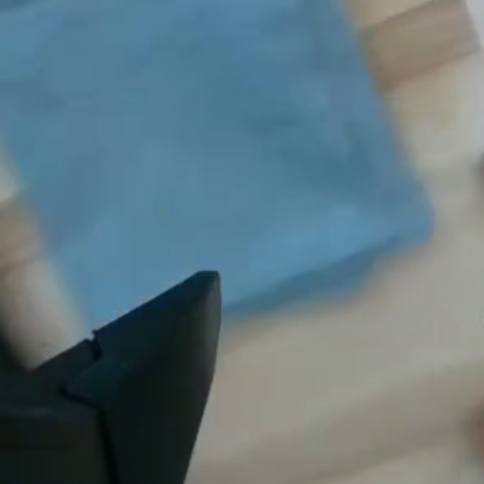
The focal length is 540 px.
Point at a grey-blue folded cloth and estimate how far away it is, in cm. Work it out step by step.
Location: (169, 96)
Opposite edges: (1, 144), (340, 4)
Size in pixels = sqrt((340 - 1)**2 + (144 - 4)**2) = 367 px
True size ~ 12.2 cm
Distance = focal length * true size / size in pixels = 540 * 12.2 / 367 = 18.0 cm
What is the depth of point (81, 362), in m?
0.07
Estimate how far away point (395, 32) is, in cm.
17.8
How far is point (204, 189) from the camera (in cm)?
18.2
